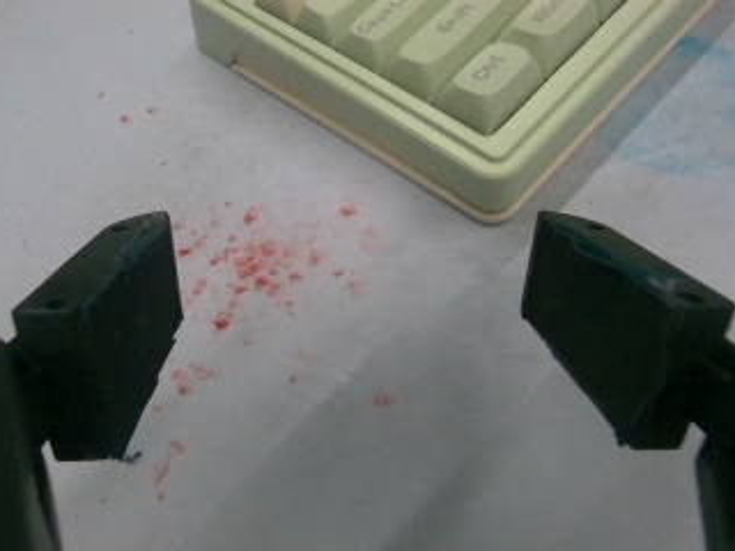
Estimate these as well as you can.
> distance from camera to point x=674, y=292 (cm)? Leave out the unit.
7.6
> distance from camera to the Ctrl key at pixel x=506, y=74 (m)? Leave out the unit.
0.126
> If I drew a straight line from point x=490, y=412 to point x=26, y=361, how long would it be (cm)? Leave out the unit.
9.5
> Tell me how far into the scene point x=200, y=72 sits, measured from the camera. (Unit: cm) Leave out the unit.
19.7
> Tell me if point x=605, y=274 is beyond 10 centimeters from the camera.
No
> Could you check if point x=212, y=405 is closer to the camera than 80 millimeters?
No
